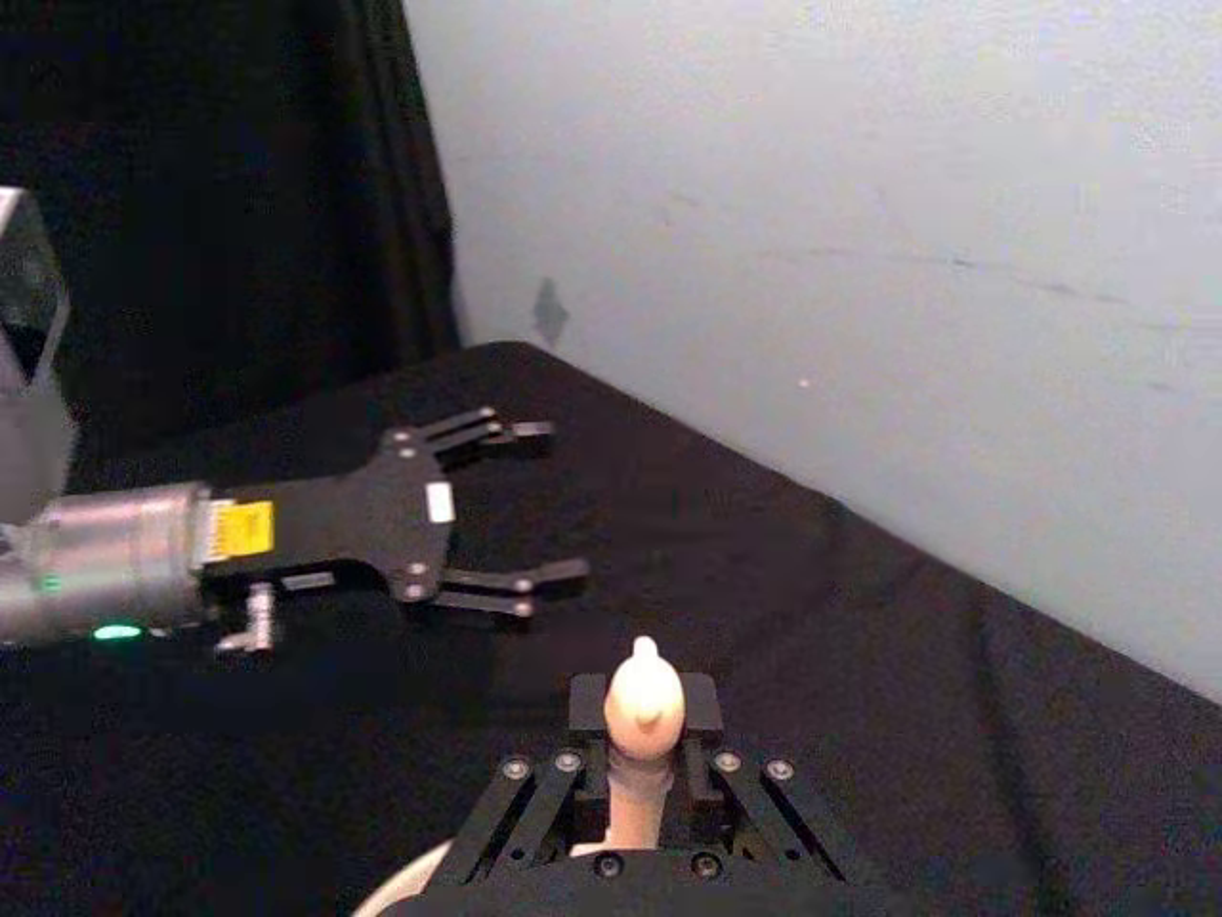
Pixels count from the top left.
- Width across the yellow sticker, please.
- 22 mm
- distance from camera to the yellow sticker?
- 298 mm
